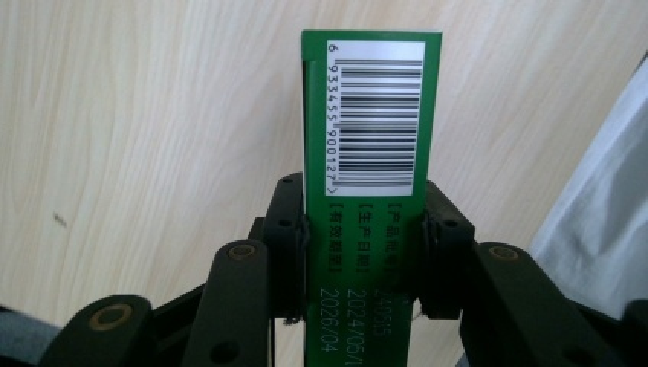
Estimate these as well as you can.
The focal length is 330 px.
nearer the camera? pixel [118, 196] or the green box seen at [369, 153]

the green box seen at [369, 153]

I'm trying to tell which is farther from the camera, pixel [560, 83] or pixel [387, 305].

pixel [560, 83]

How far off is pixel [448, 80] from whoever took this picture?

approximately 244 mm

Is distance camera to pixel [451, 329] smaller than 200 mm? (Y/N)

N

